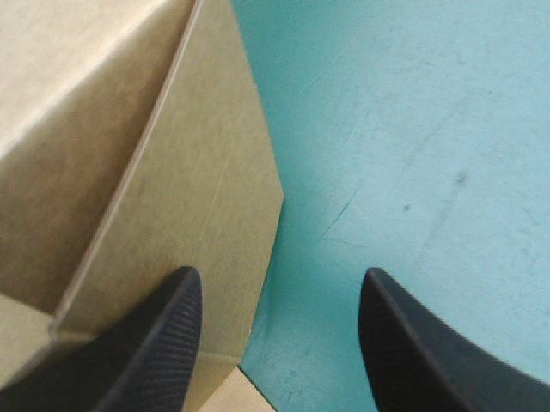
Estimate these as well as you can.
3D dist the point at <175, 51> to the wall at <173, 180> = 3 centimeters.
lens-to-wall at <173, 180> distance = 11 centimeters.
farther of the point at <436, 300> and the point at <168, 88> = The point at <436, 300>.
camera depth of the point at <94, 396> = 6 centimeters.
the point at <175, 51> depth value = 10 centimeters.
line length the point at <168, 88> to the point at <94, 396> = 6 centimeters.
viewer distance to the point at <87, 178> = 8 centimeters.
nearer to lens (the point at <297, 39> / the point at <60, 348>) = The point at <60, 348>.
